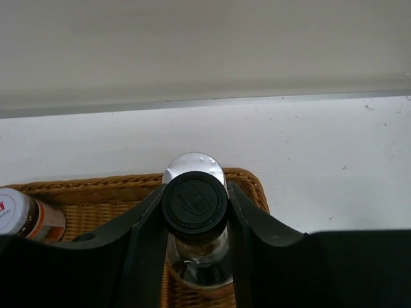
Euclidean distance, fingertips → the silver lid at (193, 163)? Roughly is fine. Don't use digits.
nine centimetres

